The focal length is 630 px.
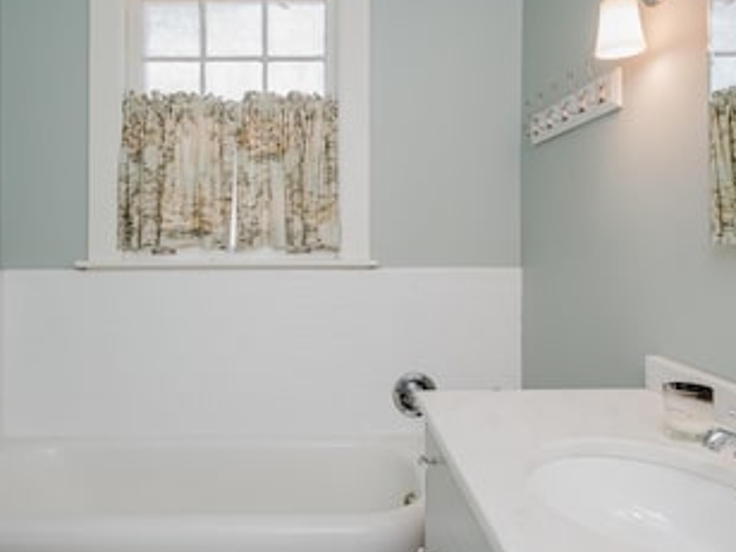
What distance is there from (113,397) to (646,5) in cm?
217

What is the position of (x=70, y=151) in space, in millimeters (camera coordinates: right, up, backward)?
(-1138, 477, -2351)

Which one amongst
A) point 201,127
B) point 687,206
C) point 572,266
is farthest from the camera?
point 201,127

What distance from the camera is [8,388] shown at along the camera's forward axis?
2.38 metres

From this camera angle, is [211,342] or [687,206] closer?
[687,206]

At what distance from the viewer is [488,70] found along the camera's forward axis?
242 cm

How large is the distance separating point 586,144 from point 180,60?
1.57m

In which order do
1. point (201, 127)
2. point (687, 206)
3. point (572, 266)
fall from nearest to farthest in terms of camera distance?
point (687, 206), point (572, 266), point (201, 127)

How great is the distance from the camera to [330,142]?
239cm

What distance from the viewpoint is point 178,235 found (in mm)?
2370

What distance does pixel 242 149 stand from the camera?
2367 mm

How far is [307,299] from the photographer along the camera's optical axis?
241cm

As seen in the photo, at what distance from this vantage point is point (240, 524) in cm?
166

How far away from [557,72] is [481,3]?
22.1 inches

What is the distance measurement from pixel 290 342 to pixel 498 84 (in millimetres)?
1279

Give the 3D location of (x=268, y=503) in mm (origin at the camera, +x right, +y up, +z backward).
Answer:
(-365, -819, -2312)

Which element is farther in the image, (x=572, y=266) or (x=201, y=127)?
(x=201, y=127)

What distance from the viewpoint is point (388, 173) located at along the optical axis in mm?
2422

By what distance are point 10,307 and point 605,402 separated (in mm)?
2119

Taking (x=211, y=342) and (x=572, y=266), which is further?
(x=211, y=342)

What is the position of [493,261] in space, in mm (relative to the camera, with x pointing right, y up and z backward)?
(483, 61, -2468)

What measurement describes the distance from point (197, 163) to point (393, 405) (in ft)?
3.90

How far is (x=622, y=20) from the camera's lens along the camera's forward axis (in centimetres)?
140
